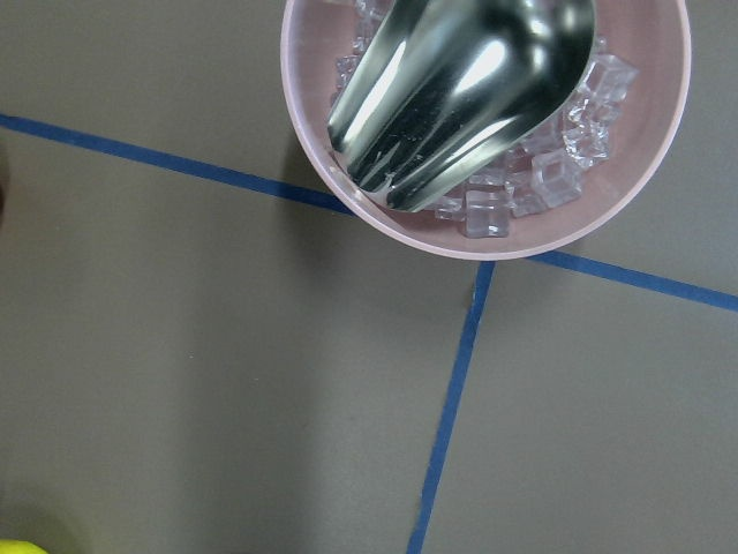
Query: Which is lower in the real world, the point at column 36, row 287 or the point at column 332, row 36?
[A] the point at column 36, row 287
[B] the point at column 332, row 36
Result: A
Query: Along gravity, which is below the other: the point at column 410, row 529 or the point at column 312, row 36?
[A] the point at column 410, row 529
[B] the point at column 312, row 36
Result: A
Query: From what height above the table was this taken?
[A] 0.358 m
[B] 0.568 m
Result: A
